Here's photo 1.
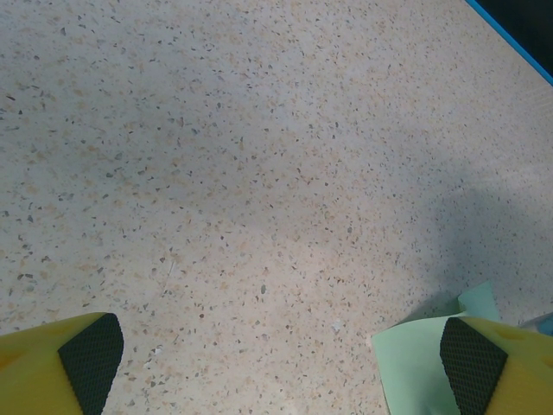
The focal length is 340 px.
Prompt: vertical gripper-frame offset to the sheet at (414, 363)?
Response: Down 6.3in

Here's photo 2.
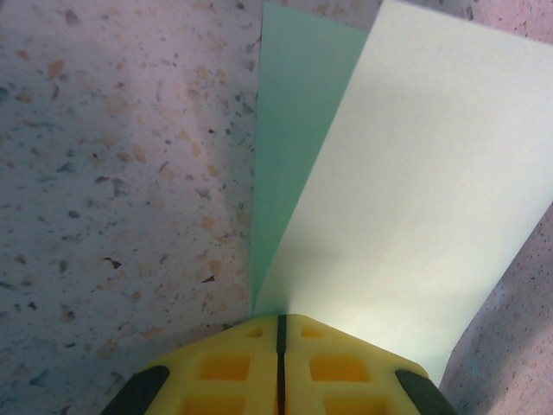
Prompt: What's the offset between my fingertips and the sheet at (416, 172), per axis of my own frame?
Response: Right 1.8in / up 1.3in / forward 1.5in

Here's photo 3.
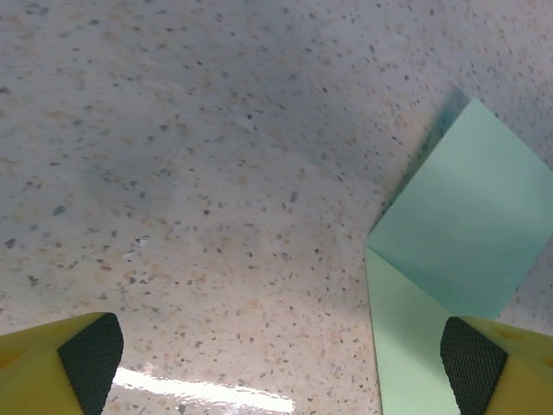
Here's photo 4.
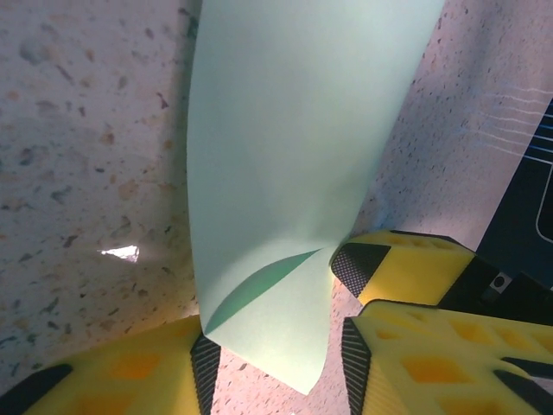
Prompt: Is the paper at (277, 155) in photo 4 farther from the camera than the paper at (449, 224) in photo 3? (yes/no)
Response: No

